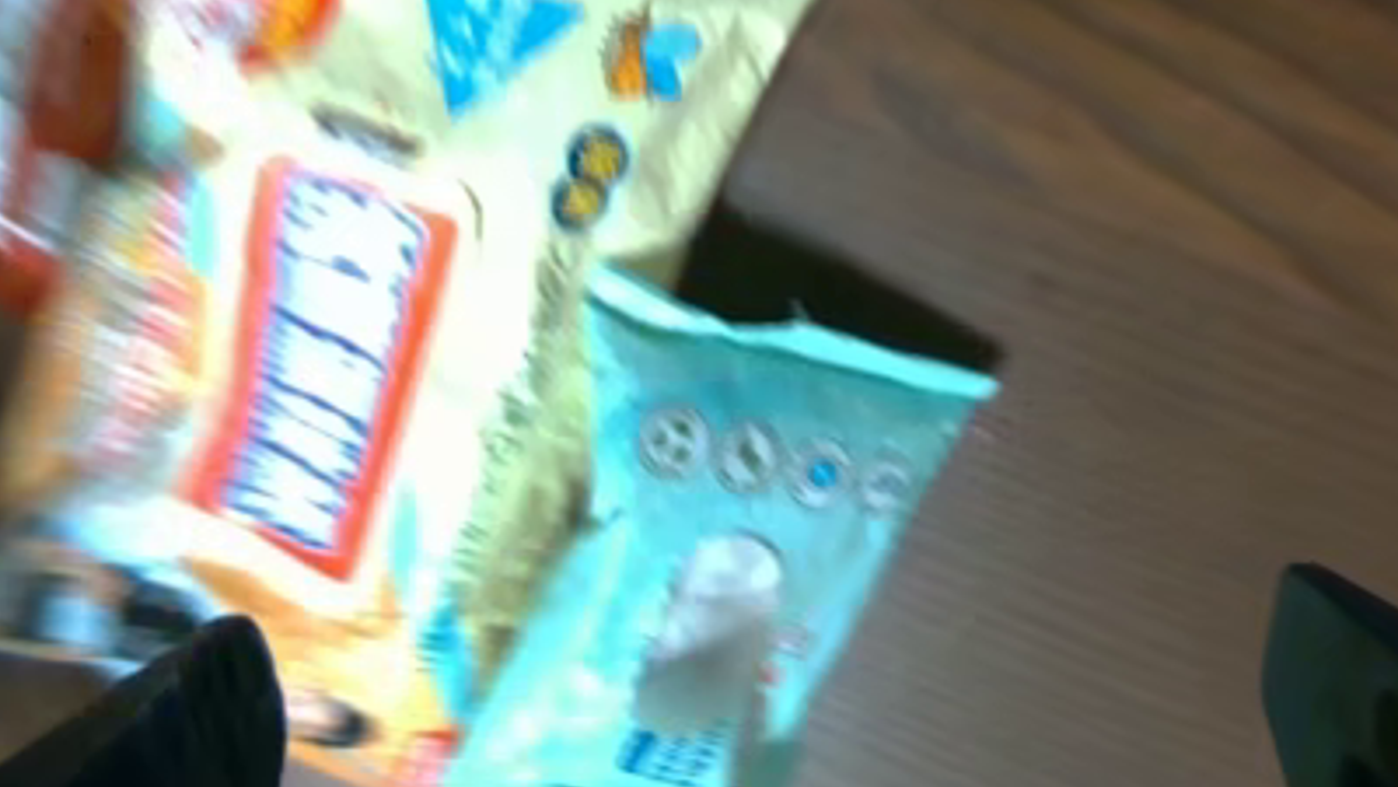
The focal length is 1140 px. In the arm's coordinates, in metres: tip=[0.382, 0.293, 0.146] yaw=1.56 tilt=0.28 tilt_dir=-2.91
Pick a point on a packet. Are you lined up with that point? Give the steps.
Packet: pixel (777, 428)
Spot straight below the gripper: (790, 349)
Gap right in the picture ~ -0.002 m
Gap up in the picture ~ -0.015 m
Picture right, in the arm's axes = (cos(yaw), sin(yaw)) = (cos(1.56), sin(1.56)) = (0.011, 1.000)
Picture up, in the arm's axes = (-sin(yaw), cos(yaw)) = (-1.000, 0.011)
Move = gap right * picture right + gap up * picture up = -0.002 * (0.011, 1.000) + (-0.015) * (-1.000, 0.011) = (0.015, -0.002) m
Goal = tip + move = (0.382, 0.293) + (0.015, -0.002) = (0.397, 0.291) m
Distance to move = sqrt(0.015**2 + (-0.002)**2) = 0.015 m
Lined up (within 0.02 m)? 0.015 < 0.02, so yes
